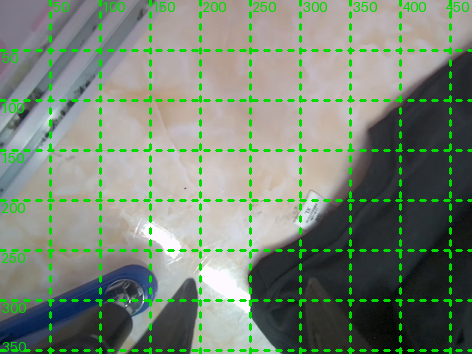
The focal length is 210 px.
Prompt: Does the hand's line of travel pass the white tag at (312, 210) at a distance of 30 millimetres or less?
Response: No.

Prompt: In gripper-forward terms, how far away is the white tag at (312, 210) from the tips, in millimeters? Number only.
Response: 84

